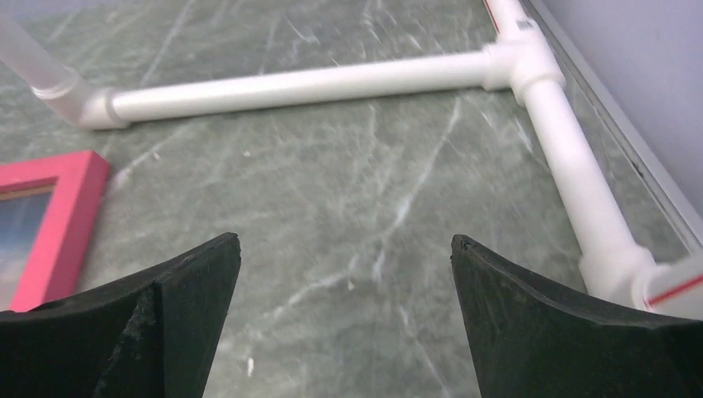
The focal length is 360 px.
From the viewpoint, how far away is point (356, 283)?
8.61 inches

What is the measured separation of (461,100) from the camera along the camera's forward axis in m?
0.284

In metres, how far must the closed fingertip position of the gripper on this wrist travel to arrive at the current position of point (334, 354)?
0.085

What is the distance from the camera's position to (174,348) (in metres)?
0.097

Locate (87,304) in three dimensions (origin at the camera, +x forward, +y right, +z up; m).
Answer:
(0.075, -0.057, -0.023)

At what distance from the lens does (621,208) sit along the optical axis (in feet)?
0.734

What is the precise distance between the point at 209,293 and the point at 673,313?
0.576ft

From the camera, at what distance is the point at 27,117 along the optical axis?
33.2 centimetres

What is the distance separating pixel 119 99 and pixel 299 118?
0.147 meters

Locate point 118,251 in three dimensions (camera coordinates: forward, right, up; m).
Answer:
(0.248, -0.166, -0.038)

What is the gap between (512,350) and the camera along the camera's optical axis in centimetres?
9.0

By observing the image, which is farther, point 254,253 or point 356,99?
point 356,99

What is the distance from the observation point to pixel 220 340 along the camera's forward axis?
0.209 meters

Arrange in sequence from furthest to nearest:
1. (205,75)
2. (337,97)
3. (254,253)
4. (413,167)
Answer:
(205,75), (337,97), (413,167), (254,253)

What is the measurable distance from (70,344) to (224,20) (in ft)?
1.290

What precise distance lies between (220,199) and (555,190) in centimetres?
23.2

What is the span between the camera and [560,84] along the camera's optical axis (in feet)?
0.818

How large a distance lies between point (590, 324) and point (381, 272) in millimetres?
164

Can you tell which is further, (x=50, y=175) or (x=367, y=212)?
(x=50, y=175)

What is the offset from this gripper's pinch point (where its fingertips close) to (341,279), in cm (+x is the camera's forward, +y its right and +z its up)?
(7.2, -0.5, -3.1)

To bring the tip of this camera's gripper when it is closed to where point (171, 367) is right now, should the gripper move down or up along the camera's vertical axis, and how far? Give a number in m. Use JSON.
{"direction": "down", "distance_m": 0.027}

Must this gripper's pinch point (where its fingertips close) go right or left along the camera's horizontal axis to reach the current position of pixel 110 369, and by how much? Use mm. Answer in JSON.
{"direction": "left", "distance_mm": 45}

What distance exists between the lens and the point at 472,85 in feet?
0.925

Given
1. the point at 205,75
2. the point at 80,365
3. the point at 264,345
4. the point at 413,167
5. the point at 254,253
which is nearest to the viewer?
the point at 80,365

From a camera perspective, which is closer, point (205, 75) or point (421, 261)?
point (421, 261)

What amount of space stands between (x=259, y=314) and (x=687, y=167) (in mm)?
300

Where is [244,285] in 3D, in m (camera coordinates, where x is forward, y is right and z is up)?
(0.225, -0.072, -0.055)
